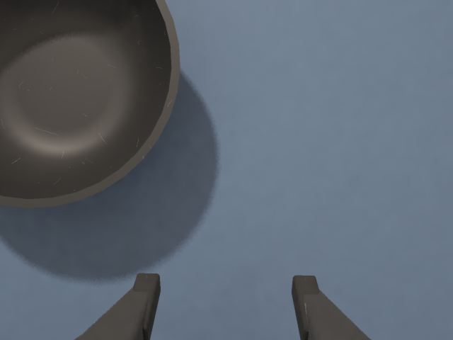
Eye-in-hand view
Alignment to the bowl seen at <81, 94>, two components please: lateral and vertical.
Left: 2.4 inches; up: 1.7 inches.
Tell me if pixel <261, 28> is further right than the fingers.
Yep.
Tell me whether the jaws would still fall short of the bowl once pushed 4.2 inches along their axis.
Nope.
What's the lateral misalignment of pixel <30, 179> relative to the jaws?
Left: 2.9 inches.
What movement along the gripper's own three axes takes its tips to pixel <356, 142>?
Right: 2.2 inches; up: 0.9 inches; forward: 2.5 inches.
